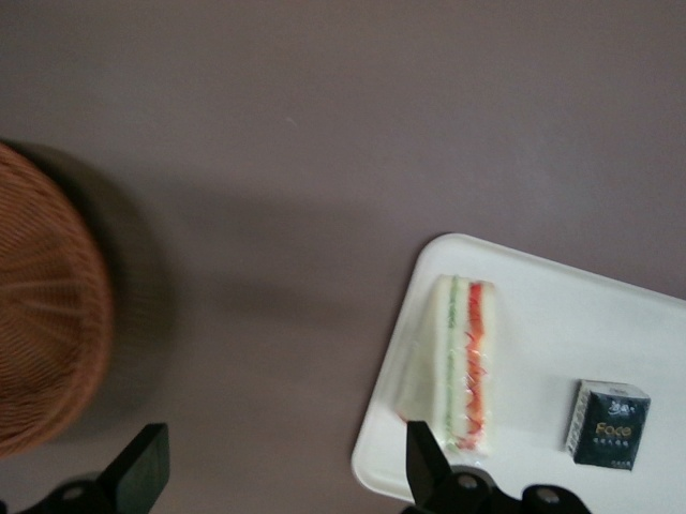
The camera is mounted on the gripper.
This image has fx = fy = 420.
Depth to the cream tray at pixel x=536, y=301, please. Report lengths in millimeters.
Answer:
375mm
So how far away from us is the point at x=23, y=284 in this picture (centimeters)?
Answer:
37.9cm
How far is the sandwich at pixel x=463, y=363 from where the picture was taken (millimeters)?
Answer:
338mm
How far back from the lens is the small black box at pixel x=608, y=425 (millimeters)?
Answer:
364mm
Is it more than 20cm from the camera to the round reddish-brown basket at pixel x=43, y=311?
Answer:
yes
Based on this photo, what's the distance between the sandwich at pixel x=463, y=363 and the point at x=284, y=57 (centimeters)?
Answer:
29.6cm
